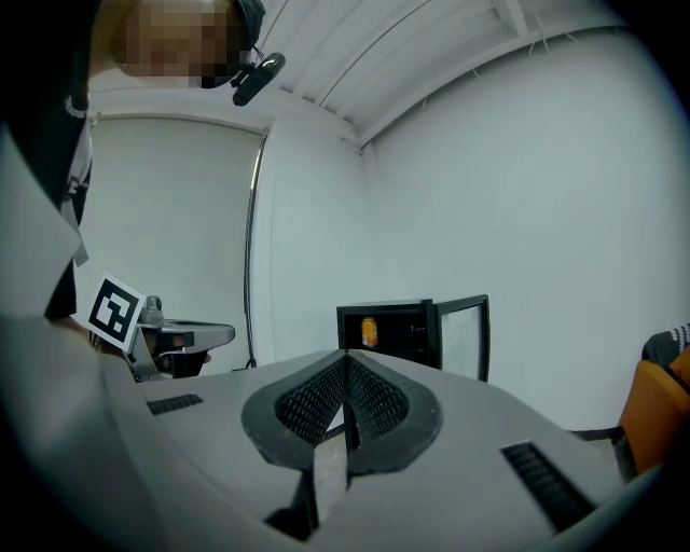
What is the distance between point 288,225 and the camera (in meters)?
1.027

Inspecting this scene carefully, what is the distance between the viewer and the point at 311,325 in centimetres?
101.4

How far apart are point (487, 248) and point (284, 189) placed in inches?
56.11

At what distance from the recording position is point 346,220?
4.385ft

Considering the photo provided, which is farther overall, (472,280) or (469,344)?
(472,280)

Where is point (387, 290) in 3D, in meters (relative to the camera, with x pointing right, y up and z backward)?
(0.369, -0.154, -1.413)

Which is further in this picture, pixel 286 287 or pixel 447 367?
pixel 286 287

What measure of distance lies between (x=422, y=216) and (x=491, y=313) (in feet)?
2.845

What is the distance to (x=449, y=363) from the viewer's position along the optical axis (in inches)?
17.96

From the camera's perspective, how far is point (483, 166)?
0.797m

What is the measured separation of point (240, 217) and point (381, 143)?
156.5cm

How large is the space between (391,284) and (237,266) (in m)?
1.219

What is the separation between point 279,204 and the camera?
3.302 ft

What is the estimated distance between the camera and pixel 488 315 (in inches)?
22.23

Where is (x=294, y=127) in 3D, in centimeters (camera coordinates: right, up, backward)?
(-46.6, 132.8, -115.5)

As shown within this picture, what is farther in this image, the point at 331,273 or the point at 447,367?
the point at 331,273

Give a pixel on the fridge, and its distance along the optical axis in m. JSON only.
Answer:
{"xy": [404, 329], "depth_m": 0.606}

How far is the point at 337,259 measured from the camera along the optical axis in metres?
1.224
